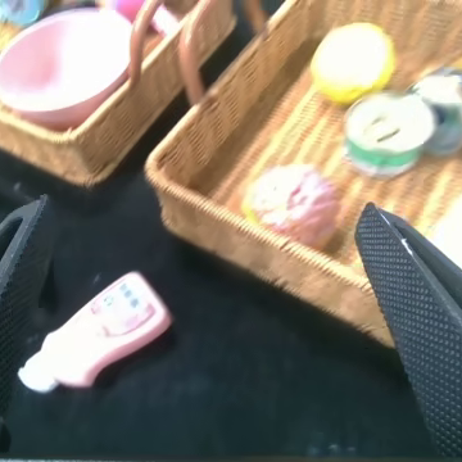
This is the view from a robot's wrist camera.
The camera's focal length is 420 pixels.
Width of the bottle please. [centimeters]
4.7 centimeters.
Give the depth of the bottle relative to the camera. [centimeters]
30.9 centimeters.
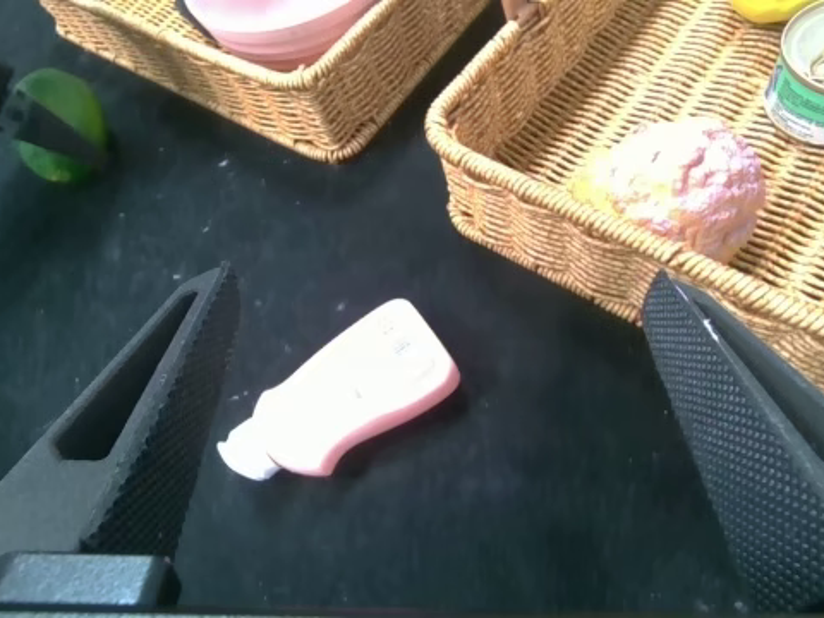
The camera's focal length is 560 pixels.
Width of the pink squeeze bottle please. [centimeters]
4.7 centimeters.
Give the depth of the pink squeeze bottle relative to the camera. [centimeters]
25.4 centimeters.
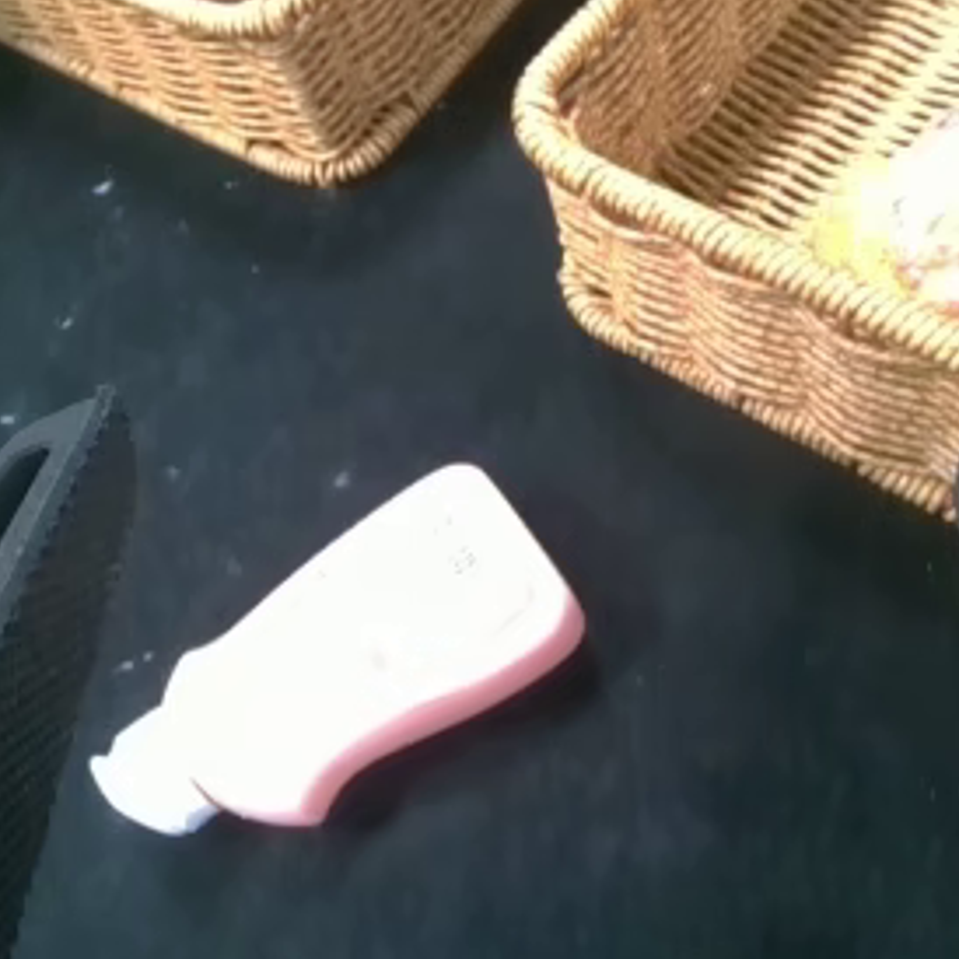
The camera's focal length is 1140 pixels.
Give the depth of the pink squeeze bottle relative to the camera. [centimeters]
25.2 centimeters.
